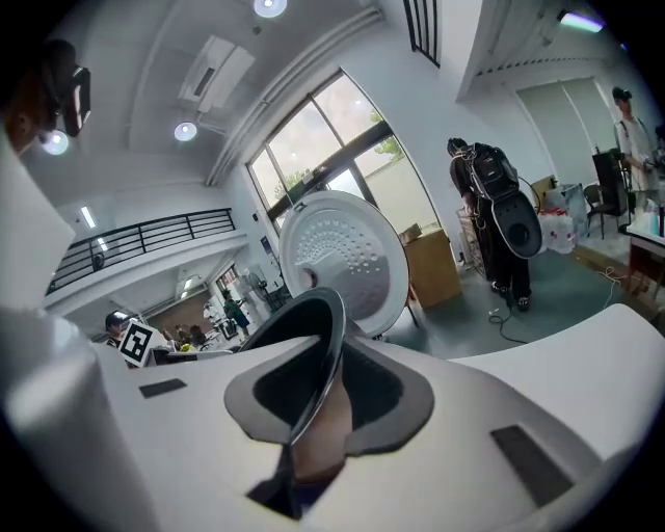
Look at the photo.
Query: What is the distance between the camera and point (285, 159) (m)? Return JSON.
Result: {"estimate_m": 3.260}
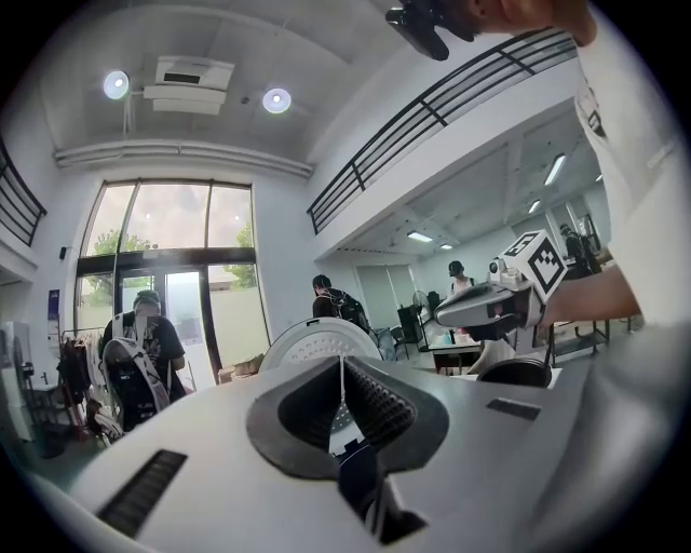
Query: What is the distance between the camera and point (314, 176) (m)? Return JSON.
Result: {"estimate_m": 3.672}
